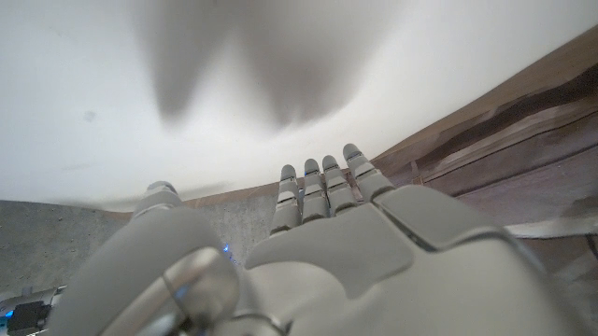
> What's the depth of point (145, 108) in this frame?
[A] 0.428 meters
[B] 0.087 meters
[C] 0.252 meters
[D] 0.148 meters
D
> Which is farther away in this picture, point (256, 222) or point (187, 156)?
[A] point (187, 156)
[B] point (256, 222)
B
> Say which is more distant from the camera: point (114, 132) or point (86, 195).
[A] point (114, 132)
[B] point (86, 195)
B
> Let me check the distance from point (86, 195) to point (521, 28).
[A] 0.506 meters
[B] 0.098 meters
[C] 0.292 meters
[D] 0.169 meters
A
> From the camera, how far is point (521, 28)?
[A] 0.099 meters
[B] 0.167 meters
B
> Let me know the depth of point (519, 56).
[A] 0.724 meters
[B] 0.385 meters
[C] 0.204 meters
C
